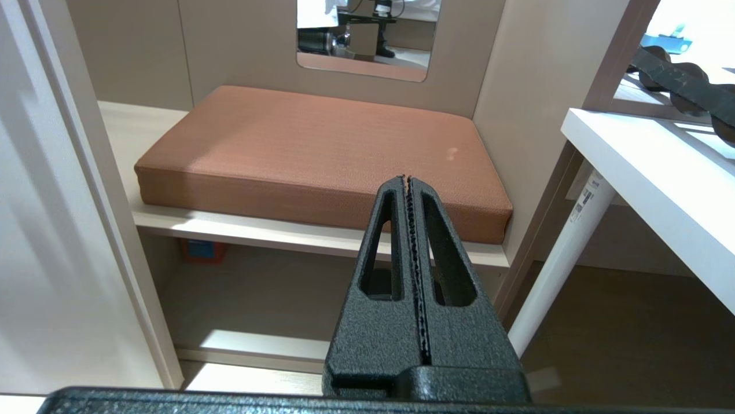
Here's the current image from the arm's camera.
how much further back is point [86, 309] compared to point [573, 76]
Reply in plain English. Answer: 0.103 metres, approximately.
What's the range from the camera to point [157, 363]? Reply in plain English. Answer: 0.703 metres from the camera.
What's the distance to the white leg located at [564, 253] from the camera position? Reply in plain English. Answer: 0.536 metres or so.
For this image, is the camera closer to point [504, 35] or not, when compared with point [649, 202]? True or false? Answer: false
